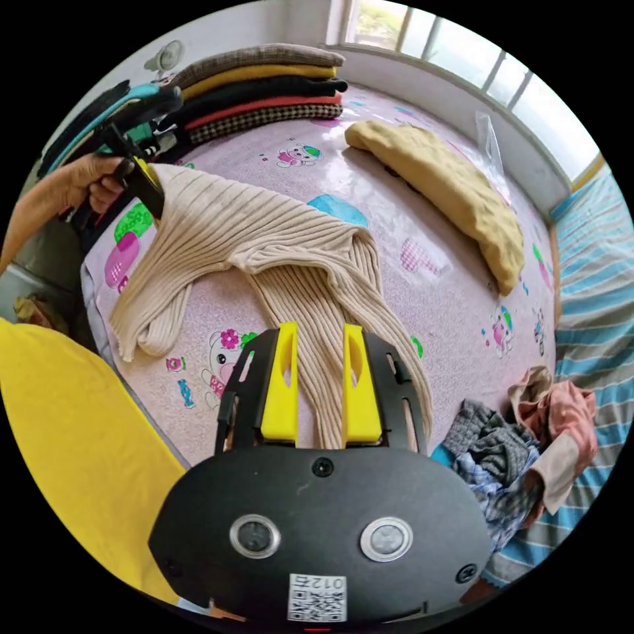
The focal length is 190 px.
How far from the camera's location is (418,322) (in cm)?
30.0

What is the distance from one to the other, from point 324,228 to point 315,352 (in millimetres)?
190

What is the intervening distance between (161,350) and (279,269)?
0.757 feet

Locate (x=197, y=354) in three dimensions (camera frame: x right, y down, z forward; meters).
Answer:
(-0.182, 0.048, 0.242)

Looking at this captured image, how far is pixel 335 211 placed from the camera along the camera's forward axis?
32.3 centimetres

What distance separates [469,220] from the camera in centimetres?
30.1

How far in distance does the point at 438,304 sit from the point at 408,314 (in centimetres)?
8.0

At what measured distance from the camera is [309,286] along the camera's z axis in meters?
0.273

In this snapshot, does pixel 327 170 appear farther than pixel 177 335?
Yes

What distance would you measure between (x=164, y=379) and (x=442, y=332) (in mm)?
489

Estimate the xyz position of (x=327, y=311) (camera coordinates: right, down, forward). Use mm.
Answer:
(13, -17, 268)

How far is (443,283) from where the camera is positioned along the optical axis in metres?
0.325

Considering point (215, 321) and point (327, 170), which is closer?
point (215, 321)

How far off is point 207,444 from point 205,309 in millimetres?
210

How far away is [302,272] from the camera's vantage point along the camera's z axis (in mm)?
274

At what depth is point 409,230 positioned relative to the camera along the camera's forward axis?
34.1 centimetres

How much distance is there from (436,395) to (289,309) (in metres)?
0.295

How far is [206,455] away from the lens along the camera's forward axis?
212 millimetres

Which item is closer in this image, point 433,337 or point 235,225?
point 235,225

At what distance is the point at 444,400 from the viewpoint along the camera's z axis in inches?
10.89

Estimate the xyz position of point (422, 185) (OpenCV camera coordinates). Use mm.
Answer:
(252, -333, 333)
